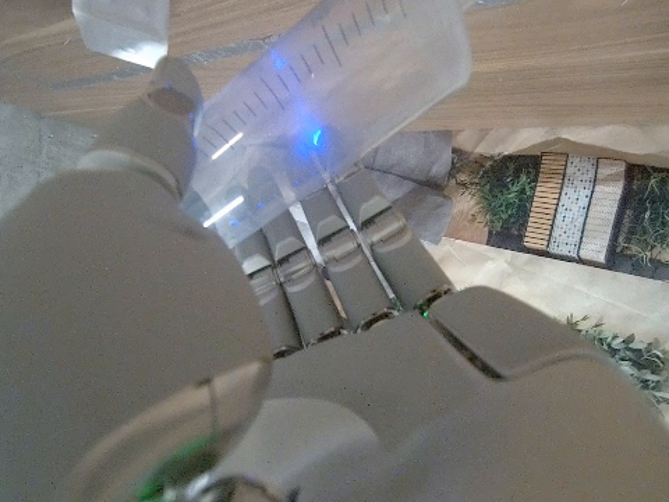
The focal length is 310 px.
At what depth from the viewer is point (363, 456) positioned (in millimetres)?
52

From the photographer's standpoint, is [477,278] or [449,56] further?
[477,278]

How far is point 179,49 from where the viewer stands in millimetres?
329

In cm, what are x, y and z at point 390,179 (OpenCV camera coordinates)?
(9.3, -10.9, 52.8)

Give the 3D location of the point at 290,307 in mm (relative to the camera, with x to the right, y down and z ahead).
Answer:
(-17, 20, 116)

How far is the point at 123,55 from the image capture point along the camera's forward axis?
0.775ft

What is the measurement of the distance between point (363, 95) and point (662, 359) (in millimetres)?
488

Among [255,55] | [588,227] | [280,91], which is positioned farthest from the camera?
[588,227]

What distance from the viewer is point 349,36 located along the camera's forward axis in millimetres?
98

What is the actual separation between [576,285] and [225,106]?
0.46 m

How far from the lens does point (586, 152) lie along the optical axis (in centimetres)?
41.4

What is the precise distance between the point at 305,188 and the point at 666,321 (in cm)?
48.1

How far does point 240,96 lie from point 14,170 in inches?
31.51

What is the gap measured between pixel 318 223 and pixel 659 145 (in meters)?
0.49

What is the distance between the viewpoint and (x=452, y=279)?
461mm

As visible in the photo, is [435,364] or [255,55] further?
[255,55]

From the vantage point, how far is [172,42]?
0.32m

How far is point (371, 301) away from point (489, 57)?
28.8 centimetres

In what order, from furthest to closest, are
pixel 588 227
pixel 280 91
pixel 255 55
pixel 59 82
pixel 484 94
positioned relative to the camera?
1. pixel 59 82
2. pixel 588 227
3. pixel 484 94
4. pixel 255 55
5. pixel 280 91

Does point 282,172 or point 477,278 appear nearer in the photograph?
point 282,172

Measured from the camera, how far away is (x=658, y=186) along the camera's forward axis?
15.04 inches

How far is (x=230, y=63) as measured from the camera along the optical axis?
349mm

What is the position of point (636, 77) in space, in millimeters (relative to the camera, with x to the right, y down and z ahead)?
(274, -145, 300)
